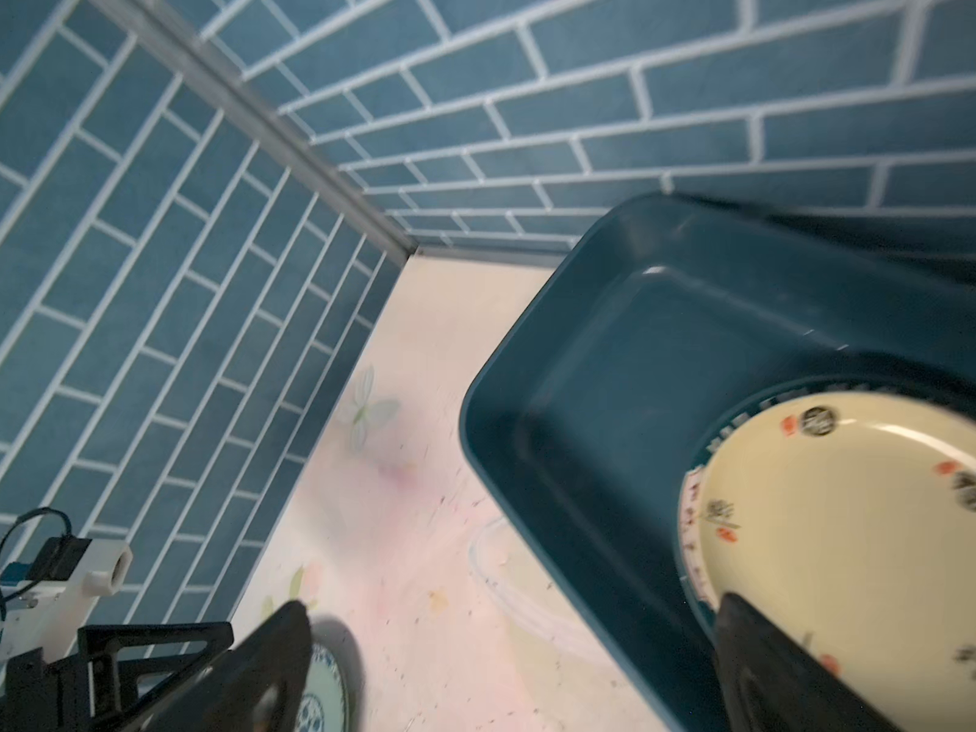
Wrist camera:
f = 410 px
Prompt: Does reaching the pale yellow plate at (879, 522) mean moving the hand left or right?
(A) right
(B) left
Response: (A) right

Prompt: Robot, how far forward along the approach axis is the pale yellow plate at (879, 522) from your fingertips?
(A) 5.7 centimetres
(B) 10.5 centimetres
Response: (B) 10.5 centimetres

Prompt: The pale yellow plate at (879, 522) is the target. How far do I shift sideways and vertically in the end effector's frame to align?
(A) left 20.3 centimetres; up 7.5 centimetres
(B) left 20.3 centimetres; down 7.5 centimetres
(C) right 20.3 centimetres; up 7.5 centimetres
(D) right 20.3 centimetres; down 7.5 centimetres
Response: (D) right 20.3 centimetres; down 7.5 centimetres

